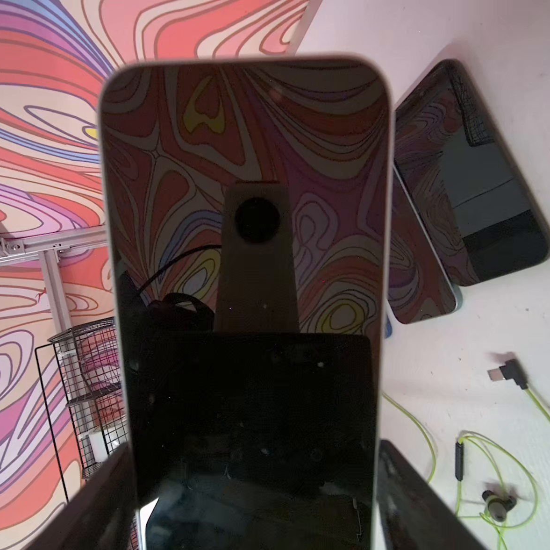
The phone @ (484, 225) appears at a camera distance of 23.1 cm.
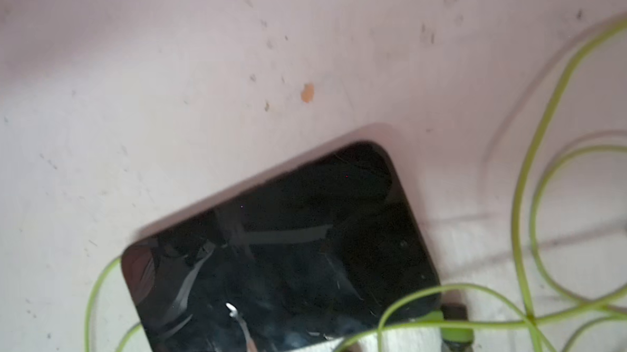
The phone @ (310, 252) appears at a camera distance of 16.2 cm.
